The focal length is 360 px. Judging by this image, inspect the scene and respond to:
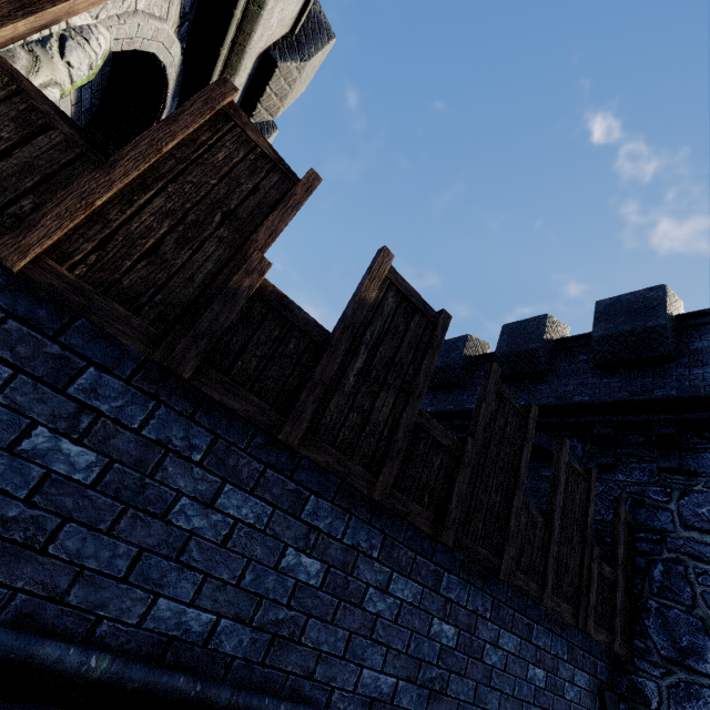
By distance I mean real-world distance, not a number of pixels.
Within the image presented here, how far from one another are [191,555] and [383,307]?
2574 millimetres

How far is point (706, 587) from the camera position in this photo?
5301mm

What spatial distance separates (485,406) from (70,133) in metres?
4.35

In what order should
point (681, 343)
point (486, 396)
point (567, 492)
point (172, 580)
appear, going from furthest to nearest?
point (681, 343) → point (567, 492) → point (486, 396) → point (172, 580)

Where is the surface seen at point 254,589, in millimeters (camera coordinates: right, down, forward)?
(-739, 1727, 2613)

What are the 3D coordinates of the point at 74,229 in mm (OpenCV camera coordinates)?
(-1691, -760, 2143)

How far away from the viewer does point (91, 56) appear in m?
3.03

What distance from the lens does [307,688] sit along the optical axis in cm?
272

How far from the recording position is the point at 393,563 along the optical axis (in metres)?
3.38

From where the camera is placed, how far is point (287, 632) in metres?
2.70

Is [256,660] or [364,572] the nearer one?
[256,660]

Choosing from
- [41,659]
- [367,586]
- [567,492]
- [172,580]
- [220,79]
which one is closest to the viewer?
[41,659]

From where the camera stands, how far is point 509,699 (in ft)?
13.1

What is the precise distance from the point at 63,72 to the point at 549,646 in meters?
7.99

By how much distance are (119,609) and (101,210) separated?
2.46 meters

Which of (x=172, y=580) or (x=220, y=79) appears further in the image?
(x=220, y=79)

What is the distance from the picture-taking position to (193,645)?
2.33m

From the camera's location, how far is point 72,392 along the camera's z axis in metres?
2.19

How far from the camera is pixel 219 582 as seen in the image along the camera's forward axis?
2484 mm

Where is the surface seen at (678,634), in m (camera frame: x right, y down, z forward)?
(4.75, 4.10, 5.22)

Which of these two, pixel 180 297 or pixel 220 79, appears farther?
pixel 220 79

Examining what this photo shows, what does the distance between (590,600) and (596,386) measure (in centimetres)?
463

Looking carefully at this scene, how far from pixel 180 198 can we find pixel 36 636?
275 cm
